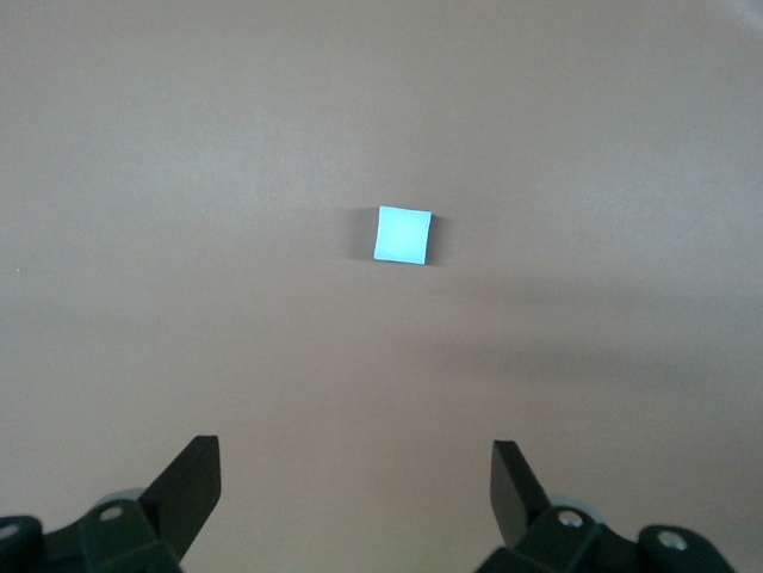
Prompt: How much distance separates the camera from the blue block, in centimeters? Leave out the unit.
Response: 53.6

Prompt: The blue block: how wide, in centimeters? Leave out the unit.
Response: 5.8

